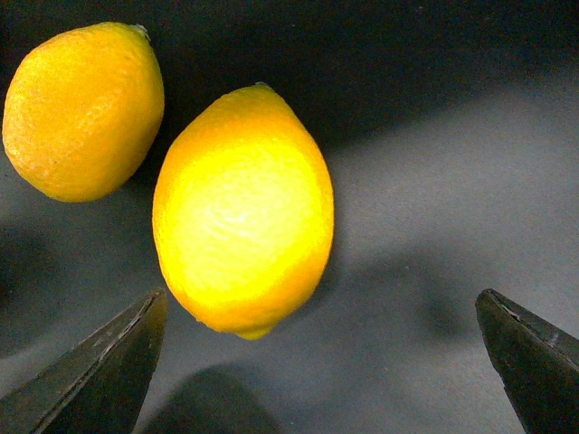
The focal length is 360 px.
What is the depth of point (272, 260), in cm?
10.5
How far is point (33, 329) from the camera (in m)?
0.198
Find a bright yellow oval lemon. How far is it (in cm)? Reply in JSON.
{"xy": [242, 209], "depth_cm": 10.4}
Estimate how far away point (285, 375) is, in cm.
16.4
